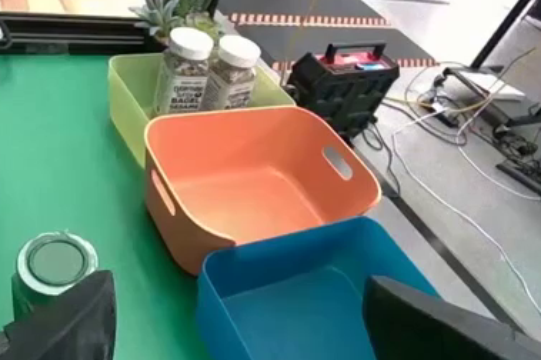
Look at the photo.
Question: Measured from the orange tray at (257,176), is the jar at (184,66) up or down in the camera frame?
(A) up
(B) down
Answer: A

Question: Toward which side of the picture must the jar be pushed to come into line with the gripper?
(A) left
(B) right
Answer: B

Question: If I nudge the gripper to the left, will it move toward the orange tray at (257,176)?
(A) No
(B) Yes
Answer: A

